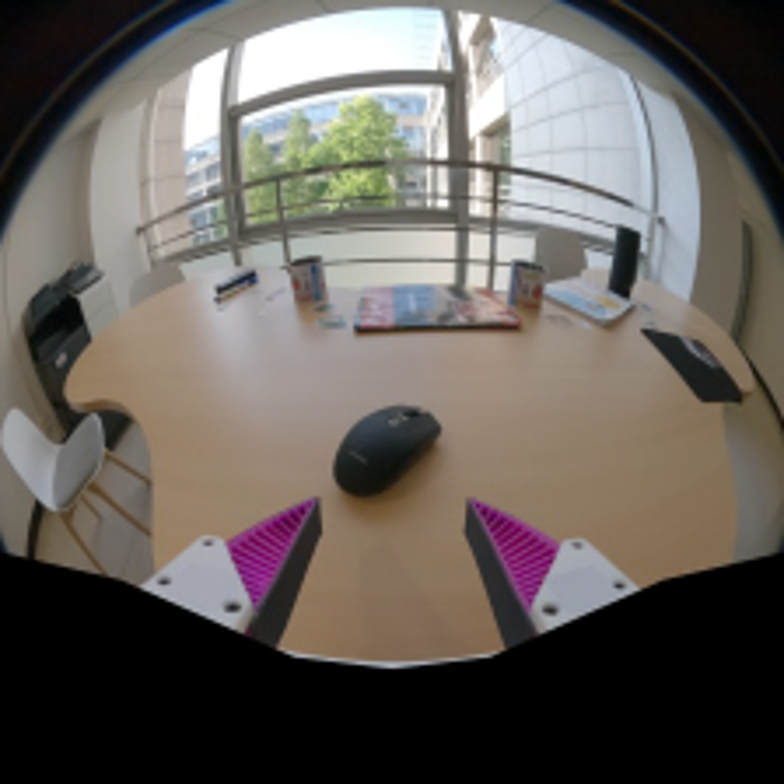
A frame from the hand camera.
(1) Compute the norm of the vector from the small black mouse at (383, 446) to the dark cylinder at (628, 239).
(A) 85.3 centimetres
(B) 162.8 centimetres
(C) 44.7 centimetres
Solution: (A)
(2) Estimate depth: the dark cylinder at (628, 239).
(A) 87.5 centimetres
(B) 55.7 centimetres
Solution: (B)
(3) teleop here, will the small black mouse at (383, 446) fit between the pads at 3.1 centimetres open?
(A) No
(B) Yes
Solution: (A)
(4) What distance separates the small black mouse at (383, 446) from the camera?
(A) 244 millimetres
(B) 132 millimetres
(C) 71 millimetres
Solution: (A)
